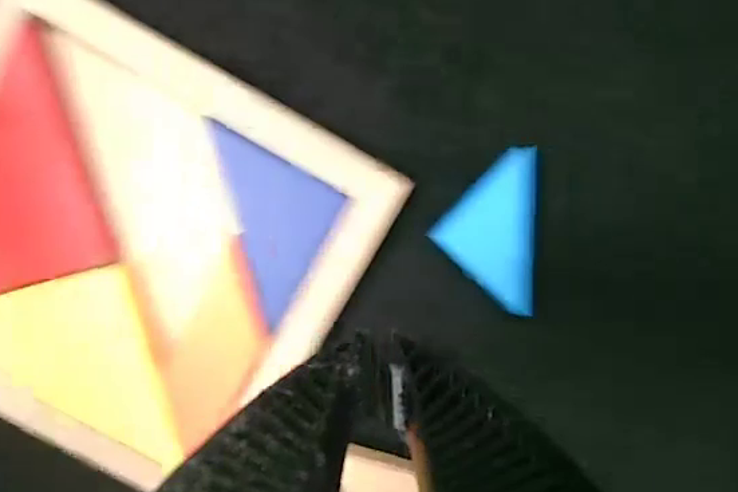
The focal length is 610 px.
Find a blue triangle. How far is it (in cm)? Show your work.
Pixel: (486, 232)
Opposite edges: (432, 229), (533, 232)
Apparent size = √((533 − 432)² + (232 − 229)²) = 101 px
True size ≈ 3.0 cm
Distance from the camera = focal length × true size ÷ apparent size = 610 × 3.0 ÷ 101 = 18.1 cm
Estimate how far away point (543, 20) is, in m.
0.168
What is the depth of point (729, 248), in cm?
18.0
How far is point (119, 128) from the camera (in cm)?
17.2
